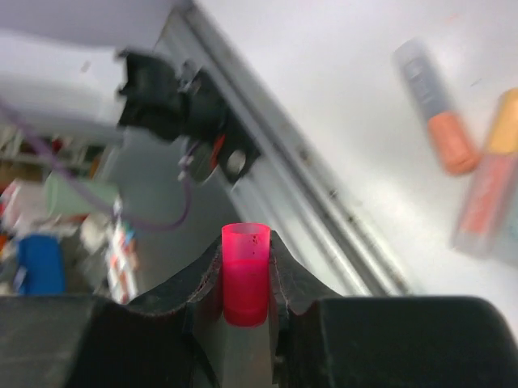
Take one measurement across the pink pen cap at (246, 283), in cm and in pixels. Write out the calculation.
True size ~ 3.8 cm
Opposite edges: (246, 223), (246, 326)
Apparent size = 326 - 223 = 103 px
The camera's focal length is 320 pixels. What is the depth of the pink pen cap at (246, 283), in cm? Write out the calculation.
Distance from the camera = focal length * true size / apparent size = 320 * 3.8 / 103 = 11.8 cm
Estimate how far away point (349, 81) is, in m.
0.31
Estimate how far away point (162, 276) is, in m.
0.54
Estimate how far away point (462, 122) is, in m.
0.24
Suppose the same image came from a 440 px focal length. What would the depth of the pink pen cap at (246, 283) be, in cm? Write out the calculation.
Distance from the camera = focal length * true size / apparent size = 440 * 3.8 / 103 = 16.2 cm
